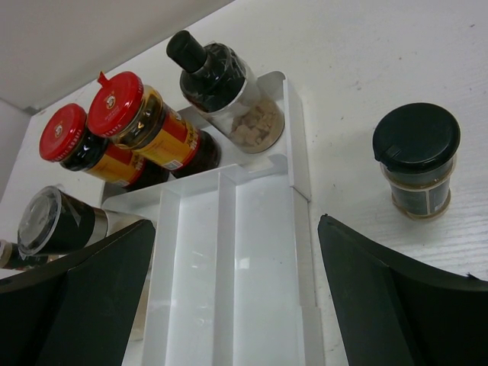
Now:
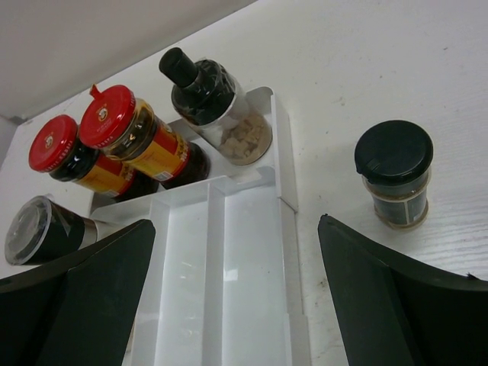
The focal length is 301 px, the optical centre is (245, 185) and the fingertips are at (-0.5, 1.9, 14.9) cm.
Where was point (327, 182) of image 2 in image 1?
[342, 170]
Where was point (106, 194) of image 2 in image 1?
[117, 183]
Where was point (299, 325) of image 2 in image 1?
[312, 318]
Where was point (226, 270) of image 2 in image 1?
[238, 259]
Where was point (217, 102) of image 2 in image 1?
[227, 87]
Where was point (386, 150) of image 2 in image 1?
[407, 135]
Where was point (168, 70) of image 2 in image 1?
[176, 54]
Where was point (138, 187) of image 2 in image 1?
[148, 177]
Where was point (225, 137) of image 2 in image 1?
[236, 124]
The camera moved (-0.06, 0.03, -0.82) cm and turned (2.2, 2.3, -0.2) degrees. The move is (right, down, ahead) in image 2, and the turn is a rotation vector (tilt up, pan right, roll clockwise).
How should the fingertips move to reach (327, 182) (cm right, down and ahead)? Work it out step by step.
Match in image 1: (342, 170)
Lens distortion: small
With the camera's turn undone = (342, 170) rotated by (-2.2, -2.3, 0.2) degrees = (329, 182)
Parallax in x = 329 − 327 = 2 px, too small to triangulate
Estimated depth ≈ 29.3 cm
Right of the camera = (x − centre x) × depth / focal length = (327 − 245) × 29.3 / 301 = 8.0 cm
Down from the camera = (y − centre y) × depth / focal length = (182 − 185) × 29.3 / 301 = -0.3 cm
From the fingertips = (right, down, depth) − fingertips = (8.0, -0.3, 29.3) − (-0.5, 1.9, 14.9) = (8.5, -2.2, 14.4) cm
Between the fingers? no
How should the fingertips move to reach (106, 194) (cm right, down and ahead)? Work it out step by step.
Match in image 1: (117, 183)
Lens distortion: small
With the camera's turn undone = (117, 183) rotated by (-2.2, -2.3, 0.2) degrees = (102, 194)
Parallax in x = 102 − 106 = -4 px, too small to triangulate
Estimated depth ≈ 36.0 cm
Right of the camera ≈ -16.8 cm
Down from the camera ≈ 1.0 cm
From the fingertips = (right, down, depth) − fingertips = (-16.8, 1.0, 36.0) − (-0.5, 1.9, 14.9) = (-16.3, -0.9, 21.1) cm
Between the fingers? no
